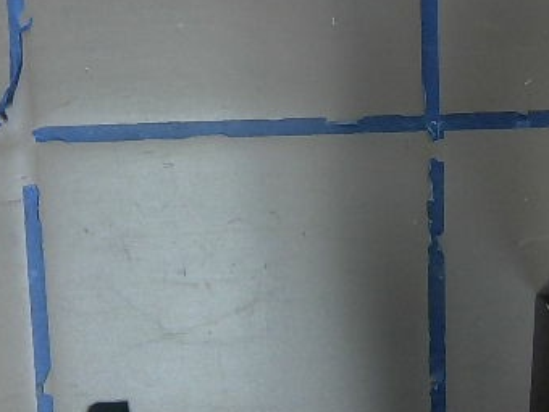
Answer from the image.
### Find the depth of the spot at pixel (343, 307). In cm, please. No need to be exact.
Depth: 46 centimetres.

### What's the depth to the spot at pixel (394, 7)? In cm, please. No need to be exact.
I'd say 42 centimetres.

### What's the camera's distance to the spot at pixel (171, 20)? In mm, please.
I'd say 429 millimetres.

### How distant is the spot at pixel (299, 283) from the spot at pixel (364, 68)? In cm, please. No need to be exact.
Estimated: 13 centimetres.

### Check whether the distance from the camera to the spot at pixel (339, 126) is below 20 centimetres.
no

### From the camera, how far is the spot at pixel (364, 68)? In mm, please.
Roughly 431 millimetres from the viewpoint.

